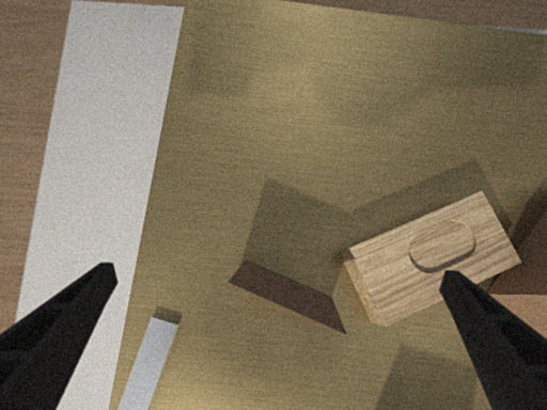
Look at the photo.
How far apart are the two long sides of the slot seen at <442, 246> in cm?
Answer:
~2.4 centimeters
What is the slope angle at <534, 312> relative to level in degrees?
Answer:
~90 degrees
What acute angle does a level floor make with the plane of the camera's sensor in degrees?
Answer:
~13 degrees
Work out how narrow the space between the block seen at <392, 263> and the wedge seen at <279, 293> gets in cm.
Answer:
~1.6 centimeters
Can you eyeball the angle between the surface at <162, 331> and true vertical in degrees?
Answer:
~90 degrees
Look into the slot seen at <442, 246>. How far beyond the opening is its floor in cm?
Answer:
~0.3 centimeters
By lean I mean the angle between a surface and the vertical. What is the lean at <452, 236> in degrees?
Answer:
~90 degrees
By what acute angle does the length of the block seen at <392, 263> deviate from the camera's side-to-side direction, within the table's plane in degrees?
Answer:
~23 degrees
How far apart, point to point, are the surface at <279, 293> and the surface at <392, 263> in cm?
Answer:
~7.0 centimeters
